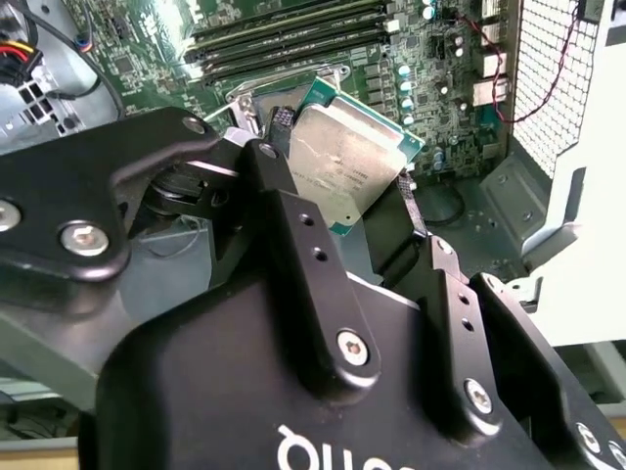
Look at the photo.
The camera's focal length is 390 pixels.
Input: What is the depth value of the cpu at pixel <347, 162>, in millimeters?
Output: 145 mm.
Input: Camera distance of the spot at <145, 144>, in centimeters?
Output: 8.8 cm.
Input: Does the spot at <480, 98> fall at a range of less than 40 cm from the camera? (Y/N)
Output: Y.
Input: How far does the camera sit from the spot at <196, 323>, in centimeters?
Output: 6.3 cm.
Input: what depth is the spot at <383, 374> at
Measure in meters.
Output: 0.075 m.
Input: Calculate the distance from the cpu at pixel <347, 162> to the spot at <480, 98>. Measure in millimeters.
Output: 190 mm.
